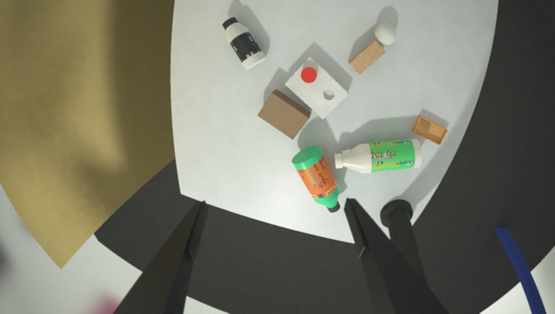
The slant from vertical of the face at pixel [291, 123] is 90 degrees.
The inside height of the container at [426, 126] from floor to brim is 0.011m.
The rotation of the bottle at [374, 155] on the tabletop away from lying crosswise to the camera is 13 degrees.
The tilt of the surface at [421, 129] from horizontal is 0 degrees.
